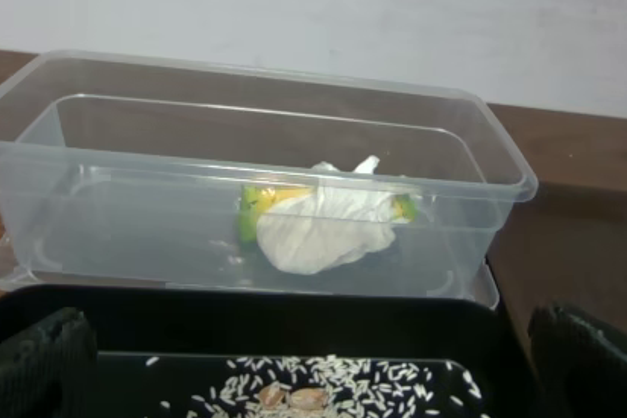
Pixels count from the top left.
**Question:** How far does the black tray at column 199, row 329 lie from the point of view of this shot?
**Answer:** 0.271 m.

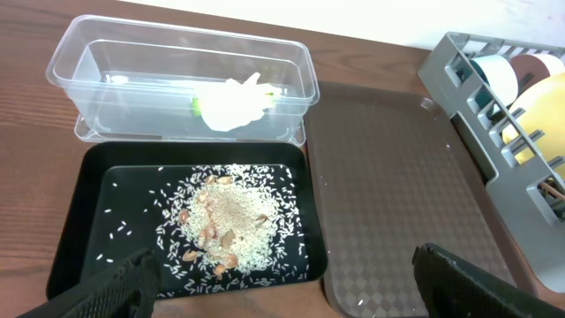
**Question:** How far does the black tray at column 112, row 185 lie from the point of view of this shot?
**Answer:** 0.357 m.

